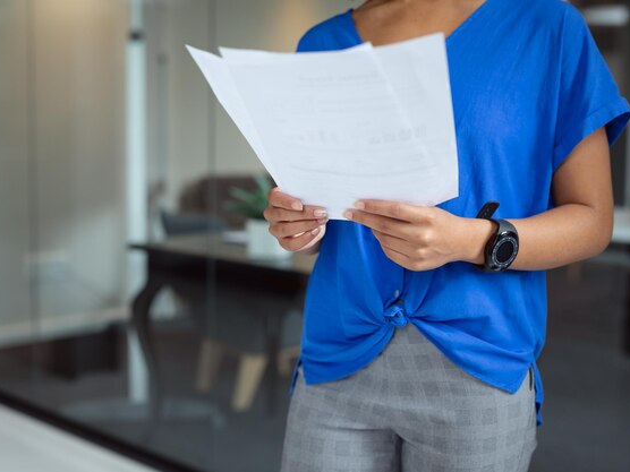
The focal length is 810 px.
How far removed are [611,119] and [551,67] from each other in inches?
4.0

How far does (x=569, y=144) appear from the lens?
3.40 feet

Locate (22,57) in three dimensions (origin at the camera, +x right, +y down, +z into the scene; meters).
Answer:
(-1.14, -0.70, 3.18)

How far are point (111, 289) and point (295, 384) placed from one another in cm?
176

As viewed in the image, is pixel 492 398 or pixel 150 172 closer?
pixel 492 398

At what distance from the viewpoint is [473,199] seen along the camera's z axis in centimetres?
105

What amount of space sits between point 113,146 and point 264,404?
1.07 meters

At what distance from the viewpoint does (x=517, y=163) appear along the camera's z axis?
3.45ft

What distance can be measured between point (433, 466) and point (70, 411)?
2.30 m

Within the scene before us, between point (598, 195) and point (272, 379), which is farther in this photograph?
point (272, 379)

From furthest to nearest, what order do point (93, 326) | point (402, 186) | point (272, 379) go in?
point (93, 326)
point (272, 379)
point (402, 186)

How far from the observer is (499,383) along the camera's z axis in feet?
3.47

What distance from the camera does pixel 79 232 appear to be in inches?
119

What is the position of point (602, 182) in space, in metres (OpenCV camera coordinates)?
(0.37, -0.07, 1.05)

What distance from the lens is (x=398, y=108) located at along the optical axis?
0.84 metres

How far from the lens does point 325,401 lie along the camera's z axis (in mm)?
1161

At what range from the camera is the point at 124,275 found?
2.85 meters

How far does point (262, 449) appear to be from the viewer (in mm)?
2364

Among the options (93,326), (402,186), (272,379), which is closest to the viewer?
(402,186)

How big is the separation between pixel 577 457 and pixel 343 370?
0.94 metres

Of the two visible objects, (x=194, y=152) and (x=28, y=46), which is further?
(x=28, y=46)

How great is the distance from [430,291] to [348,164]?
25cm

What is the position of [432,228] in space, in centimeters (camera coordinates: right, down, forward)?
(13, -1, 93)
